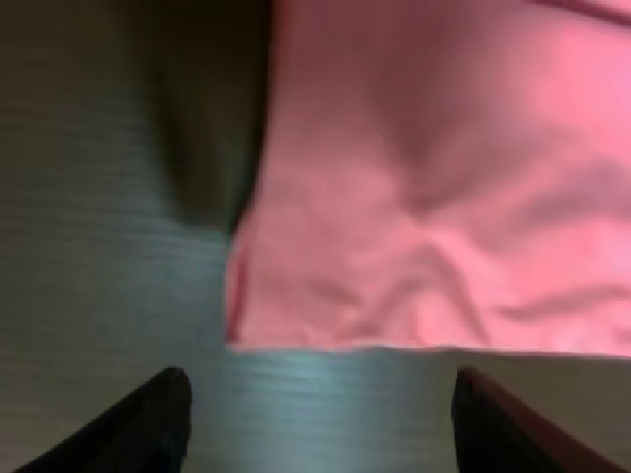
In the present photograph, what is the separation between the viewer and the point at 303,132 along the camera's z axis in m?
0.118

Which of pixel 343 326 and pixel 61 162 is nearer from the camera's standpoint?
pixel 61 162

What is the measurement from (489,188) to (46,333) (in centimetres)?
15.0

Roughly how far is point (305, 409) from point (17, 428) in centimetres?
10.7

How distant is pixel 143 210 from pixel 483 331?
119 millimetres

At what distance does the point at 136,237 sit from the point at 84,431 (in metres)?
0.074

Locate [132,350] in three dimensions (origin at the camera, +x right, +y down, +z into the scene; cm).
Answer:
(-6.3, 3.9, 14.6)

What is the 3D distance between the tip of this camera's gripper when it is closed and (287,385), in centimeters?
6.9

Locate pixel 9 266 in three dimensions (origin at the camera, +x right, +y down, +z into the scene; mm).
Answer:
(-94, 9, 129)

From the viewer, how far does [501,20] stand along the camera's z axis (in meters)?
0.113

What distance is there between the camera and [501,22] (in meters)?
0.113

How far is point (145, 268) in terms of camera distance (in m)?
0.134

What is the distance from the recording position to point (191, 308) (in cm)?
14.2

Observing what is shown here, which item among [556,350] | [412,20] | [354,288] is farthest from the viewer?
[556,350]

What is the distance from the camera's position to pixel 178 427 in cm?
8.9

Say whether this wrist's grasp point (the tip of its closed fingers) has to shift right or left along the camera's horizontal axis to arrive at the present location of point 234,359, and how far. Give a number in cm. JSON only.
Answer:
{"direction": "left", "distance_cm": 2.8}

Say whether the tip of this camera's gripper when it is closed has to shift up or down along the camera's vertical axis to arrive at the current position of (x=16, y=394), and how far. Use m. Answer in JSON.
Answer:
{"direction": "down", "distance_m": 0.022}

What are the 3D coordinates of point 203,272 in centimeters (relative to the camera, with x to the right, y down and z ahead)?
(-3.6, 1.2, 13.7)

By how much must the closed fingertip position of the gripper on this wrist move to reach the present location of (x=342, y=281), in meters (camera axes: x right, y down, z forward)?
(0.009, -0.020, 0.036)

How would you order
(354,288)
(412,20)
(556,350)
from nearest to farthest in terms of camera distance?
(412,20)
(354,288)
(556,350)

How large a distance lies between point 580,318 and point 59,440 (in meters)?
0.197

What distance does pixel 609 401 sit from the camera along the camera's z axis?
182mm

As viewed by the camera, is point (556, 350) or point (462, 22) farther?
point (556, 350)

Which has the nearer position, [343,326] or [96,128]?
[96,128]

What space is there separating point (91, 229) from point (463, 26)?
0.394 ft

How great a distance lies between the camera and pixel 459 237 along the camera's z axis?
0.430 ft

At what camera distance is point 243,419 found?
165 millimetres
